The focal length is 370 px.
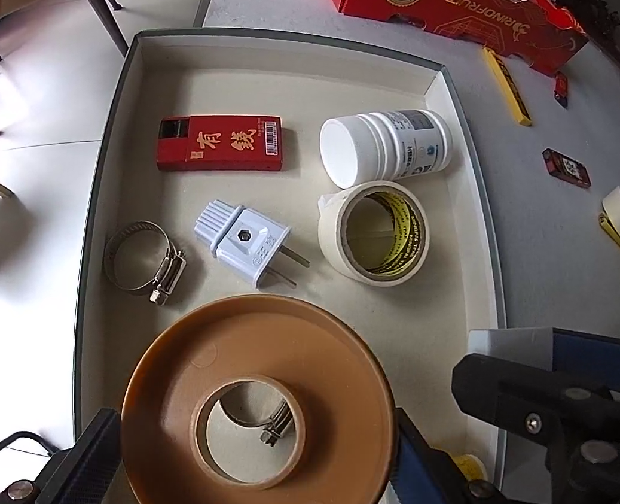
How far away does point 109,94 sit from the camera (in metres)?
0.804

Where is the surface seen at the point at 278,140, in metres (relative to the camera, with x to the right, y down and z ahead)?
(-0.015, -0.062, 0.197)

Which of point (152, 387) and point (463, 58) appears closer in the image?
point (152, 387)

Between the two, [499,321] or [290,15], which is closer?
[499,321]

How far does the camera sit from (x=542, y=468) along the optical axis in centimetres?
19.4

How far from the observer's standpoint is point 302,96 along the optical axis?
227mm

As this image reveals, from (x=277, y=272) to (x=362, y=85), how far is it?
15.5cm

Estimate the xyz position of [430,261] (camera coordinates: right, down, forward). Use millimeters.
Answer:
(72, 4, 211)

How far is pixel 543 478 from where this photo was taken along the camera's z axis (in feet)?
0.629

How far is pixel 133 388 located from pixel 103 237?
0.291 feet

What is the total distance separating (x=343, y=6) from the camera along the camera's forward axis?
0.274 meters

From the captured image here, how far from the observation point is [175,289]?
0.170 m

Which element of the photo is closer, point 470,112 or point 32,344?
point 470,112

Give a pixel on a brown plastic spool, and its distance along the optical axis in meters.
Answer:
[258, 430], 0.159 meters

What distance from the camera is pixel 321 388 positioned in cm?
10.3

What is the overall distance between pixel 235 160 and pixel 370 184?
0.240 ft

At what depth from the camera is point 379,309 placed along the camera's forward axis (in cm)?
19.2

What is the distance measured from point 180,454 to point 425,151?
0.183m
